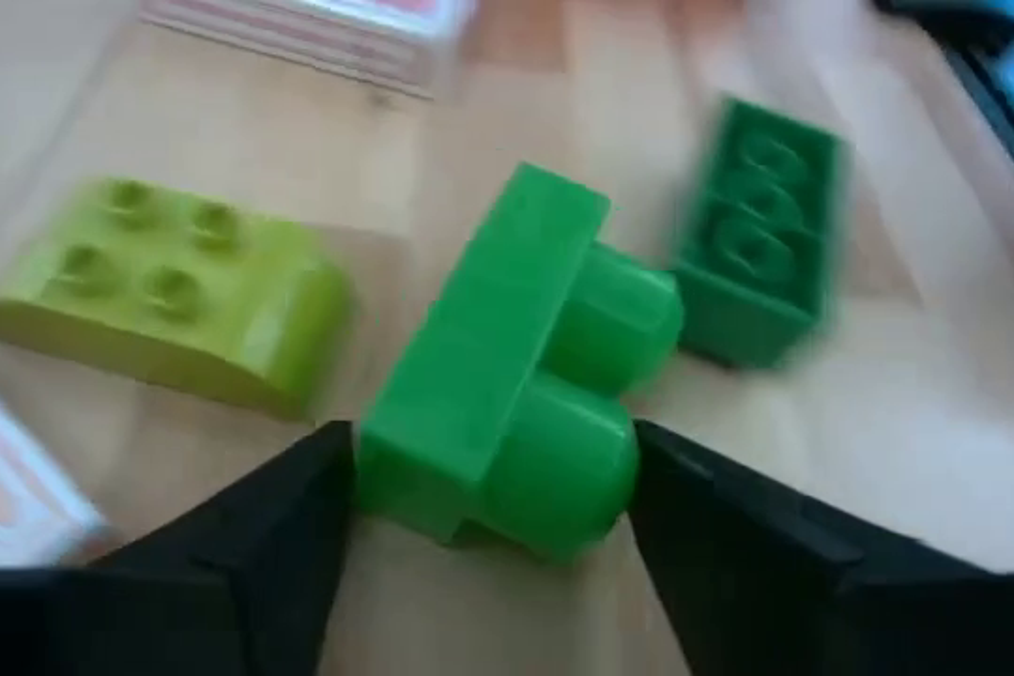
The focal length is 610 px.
- Is the 4.9 centimeters opening of the gripper too small for the round stud? Answer yes or no.
= no
- Which horizontal direction in the frame leads the light green brick near (173, 299) to the round stud?
= right
- Moving the round stud toward the light green brick near (173, 299): up or down, as seen in the picture?
= up
